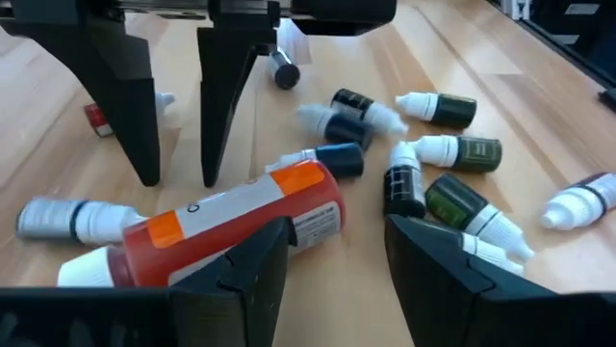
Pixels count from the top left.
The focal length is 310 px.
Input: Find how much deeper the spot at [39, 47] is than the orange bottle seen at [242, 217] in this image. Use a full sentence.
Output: The spot at [39, 47] is farther from the camera than the orange bottle seen at [242, 217] by 14.9 cm.
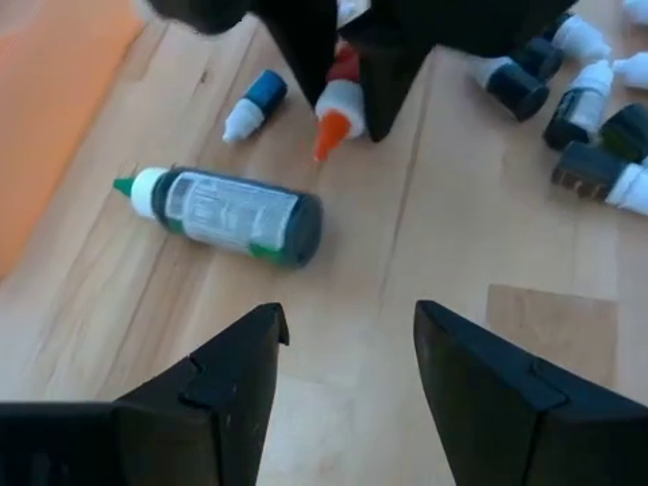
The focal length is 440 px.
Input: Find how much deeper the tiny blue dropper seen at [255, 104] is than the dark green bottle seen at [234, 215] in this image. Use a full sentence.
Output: The tiny blue dropper seen at [255, 104] is farther from the camera than the dark green bottle seen at [234, 215] by 5.3 cm.
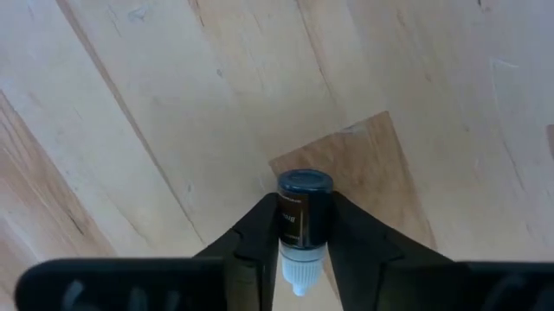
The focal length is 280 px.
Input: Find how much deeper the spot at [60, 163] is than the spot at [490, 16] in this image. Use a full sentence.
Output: The spot at [60, 163] is farther from the camera than the spot at [490, 16] by 4.0 cm.
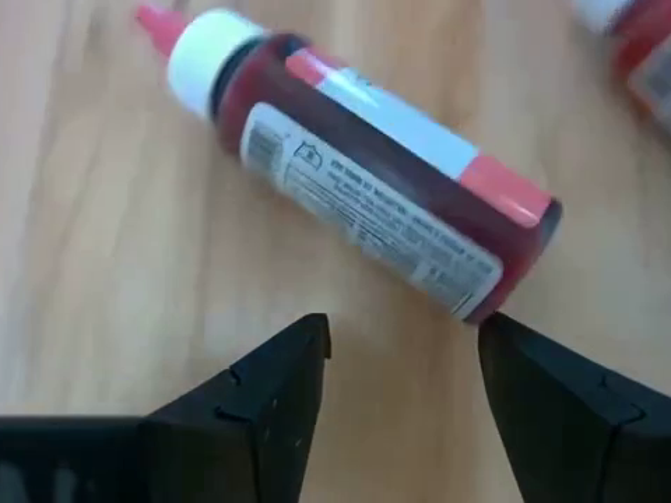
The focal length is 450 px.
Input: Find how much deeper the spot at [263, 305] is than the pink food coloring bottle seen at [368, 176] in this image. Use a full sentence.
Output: The spot at [263, 305] is farther from the camera than the pink food coloring bottle seen at [368, 176] by 3.1 cm.
